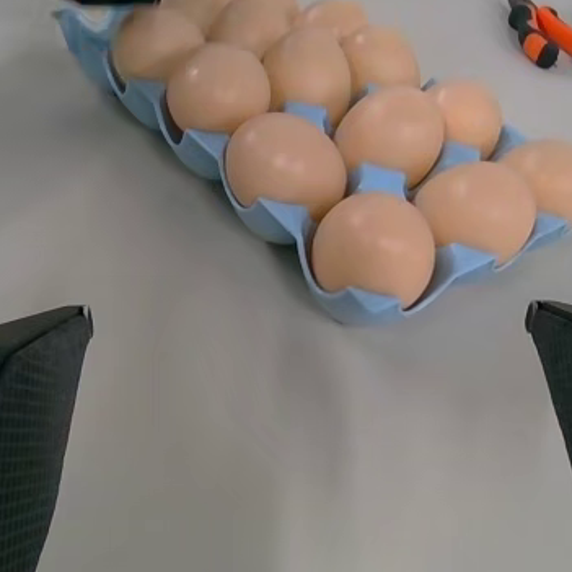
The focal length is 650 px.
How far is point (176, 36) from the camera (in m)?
0.270
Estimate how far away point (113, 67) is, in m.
0.282
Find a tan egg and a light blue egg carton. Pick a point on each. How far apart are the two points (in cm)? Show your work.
Tan egg: pixel (372, 243), depth: about 20.3 cm
Light blue egg carton: pixel (281, 224), depth: about 21.8 cm
Difference in the image plane: about 3.0 cm
Depth difference = 21.8 - 20.3 = 1.5 cm
Straight-line distance = sqrt(difference in the image plane^2 + depth difference^2) = sqrt(3.0^2 + 1.5^2) = 3.4 cm
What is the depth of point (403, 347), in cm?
22.5
